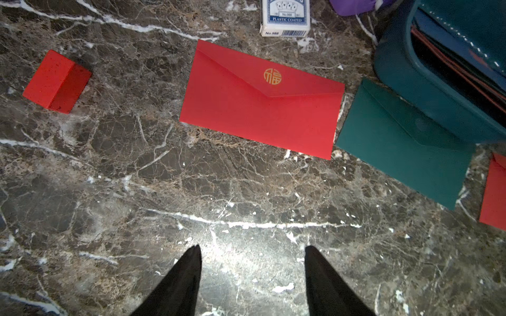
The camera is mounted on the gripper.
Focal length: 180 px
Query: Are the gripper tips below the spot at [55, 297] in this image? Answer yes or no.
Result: No.
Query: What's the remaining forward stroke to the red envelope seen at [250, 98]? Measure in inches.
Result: Looks like 8 in.
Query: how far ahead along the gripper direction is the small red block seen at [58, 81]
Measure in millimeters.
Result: 150 mm from the fingertips.
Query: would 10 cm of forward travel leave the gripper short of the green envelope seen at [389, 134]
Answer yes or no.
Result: yes
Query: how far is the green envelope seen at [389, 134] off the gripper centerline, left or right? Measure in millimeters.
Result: Looks like 217 mm to the right.
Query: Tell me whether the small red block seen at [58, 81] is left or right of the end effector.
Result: Pretty sure it's left.
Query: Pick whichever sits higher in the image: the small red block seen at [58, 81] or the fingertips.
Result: The small red block seen at [58, 81] is higher in the image.
